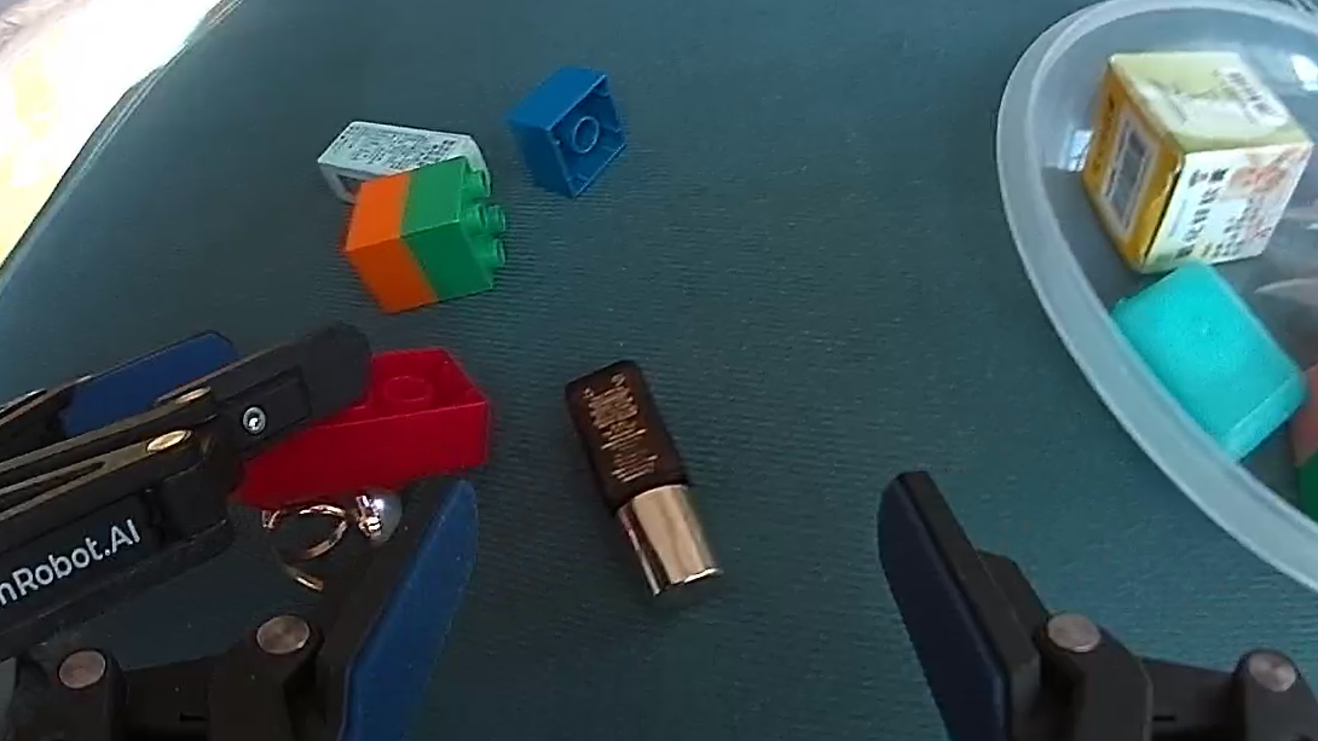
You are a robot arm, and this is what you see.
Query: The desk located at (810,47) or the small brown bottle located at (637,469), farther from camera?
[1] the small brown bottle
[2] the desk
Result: [2] the desk
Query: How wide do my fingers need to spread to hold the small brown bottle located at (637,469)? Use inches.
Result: 0.8in
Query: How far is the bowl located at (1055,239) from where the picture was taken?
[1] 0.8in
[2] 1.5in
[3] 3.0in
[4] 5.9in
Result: [4] 5.9in
